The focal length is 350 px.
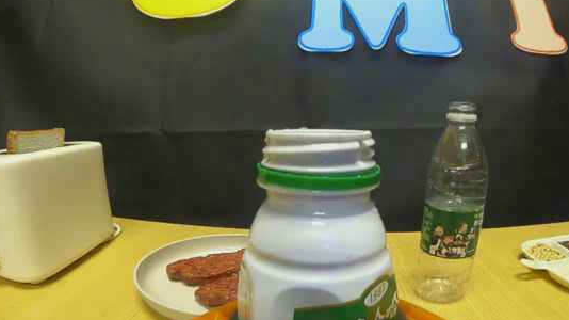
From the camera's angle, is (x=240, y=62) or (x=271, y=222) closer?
(x=271, y=222)

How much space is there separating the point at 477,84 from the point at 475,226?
50.5cm

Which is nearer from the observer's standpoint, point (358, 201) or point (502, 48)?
point (358, 201)

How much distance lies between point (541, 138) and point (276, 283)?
2.635 feet

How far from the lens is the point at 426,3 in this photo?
64.2 cm

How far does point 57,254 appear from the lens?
0.351m

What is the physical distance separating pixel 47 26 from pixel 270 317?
94.3 centimetres

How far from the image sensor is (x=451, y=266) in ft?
0.934

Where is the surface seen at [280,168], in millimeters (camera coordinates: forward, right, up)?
(100, -1, -3)

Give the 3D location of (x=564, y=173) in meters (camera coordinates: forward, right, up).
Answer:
(0.639, 0.662, -0.032)

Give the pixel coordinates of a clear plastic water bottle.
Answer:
(453, 209)

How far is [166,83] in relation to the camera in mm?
683

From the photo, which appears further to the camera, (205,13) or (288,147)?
(205,13)

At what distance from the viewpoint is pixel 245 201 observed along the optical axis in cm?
69.7

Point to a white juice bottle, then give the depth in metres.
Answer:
[313,284], 0.093 metres

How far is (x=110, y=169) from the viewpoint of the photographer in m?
0.705

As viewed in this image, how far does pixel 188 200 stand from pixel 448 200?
1.802 ft

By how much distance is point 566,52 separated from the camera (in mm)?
613

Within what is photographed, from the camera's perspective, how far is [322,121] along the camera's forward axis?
0.675 m
